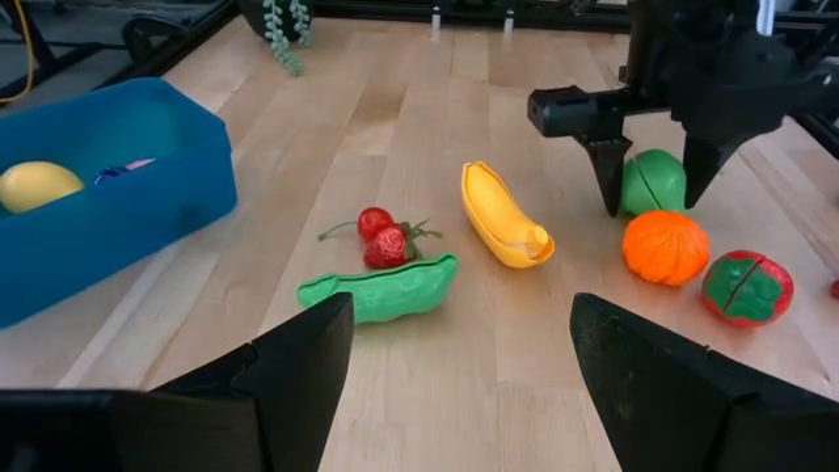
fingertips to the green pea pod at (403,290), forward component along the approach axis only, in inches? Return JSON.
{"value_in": 4.6}

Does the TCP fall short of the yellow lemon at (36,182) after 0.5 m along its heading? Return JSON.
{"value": false}

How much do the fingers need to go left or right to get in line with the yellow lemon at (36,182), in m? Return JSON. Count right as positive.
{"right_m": -0.271}

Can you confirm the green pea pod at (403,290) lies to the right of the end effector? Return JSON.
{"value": false}

